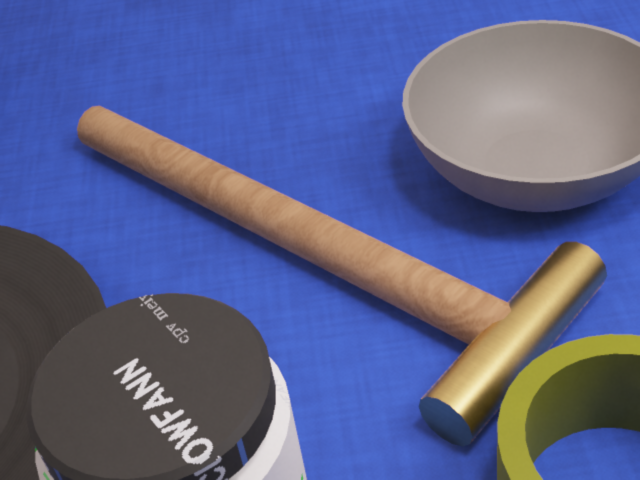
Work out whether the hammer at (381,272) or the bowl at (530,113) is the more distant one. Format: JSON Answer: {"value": "bowl"}
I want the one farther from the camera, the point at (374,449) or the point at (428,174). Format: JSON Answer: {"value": "point at (428,174)"}
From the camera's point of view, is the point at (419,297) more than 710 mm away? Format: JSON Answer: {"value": false}
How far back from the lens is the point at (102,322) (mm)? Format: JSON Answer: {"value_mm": 303}
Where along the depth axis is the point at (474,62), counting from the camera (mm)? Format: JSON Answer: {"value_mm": 566}
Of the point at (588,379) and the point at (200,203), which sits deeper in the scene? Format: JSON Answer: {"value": "point at (200,203)"}
